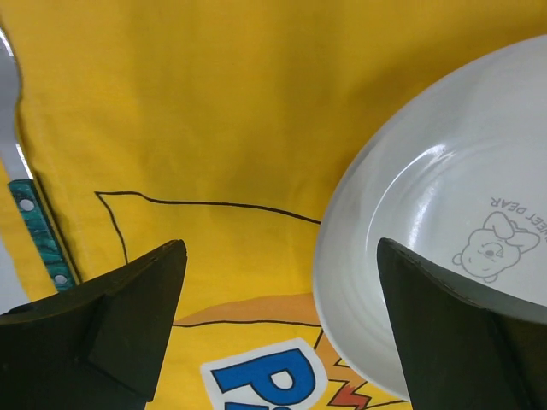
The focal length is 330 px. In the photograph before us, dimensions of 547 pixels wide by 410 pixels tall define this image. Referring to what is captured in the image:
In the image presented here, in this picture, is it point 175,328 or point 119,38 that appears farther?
point 175,328

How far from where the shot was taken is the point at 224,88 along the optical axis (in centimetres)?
14.8

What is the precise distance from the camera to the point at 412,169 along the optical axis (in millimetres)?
157

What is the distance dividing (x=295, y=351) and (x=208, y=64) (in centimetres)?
17.4

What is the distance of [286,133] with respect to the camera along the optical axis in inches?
6.11

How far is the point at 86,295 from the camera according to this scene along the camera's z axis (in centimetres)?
8.6

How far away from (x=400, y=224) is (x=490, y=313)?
102 millimetres

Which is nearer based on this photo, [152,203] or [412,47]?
[412,47]

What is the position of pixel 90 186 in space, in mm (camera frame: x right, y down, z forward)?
(-96, -10, 169)

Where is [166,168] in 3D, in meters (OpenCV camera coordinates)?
(-0.055, -0.018, 0.164)

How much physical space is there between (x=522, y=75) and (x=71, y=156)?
8.03 inches

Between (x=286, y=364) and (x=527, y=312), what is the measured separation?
175 millimetres

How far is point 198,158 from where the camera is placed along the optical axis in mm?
161

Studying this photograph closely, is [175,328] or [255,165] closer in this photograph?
[255,165]

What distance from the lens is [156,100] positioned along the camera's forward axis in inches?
5.93

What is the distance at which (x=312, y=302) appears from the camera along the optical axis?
0.195 metres

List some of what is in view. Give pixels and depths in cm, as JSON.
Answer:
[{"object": "placemat", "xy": [214, 110], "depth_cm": 15.2}, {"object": "cutlery handle", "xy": [39, 231], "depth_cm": 17.2}, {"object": "plate", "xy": [453, 205], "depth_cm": 16.4}]

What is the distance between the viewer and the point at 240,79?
0.146m
